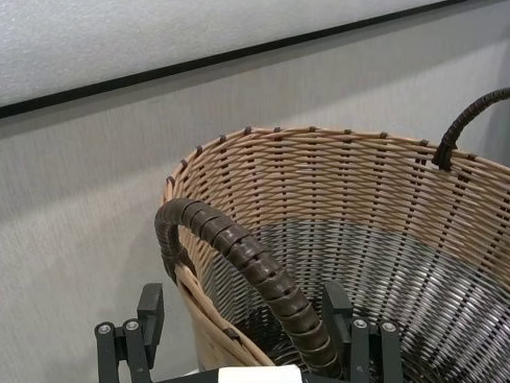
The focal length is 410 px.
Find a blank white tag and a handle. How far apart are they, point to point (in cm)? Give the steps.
Blank white tag: pixel (256, 375), depth ~ 11.0 cm
Handle: pixel (292, 321), depth ~ 14.7 cm
Gap across the image ~ 1.7 cm
Depth gap = 14.7 - 11.0 = 3.7 cm
Total distance = sqrt(gap across the image**2 + depth gap**2) = sqrt(1.7**2 + 3.7**2) = 4.1 cm
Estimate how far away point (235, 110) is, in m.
0.577
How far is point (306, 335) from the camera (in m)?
0.145
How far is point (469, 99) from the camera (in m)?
0.981
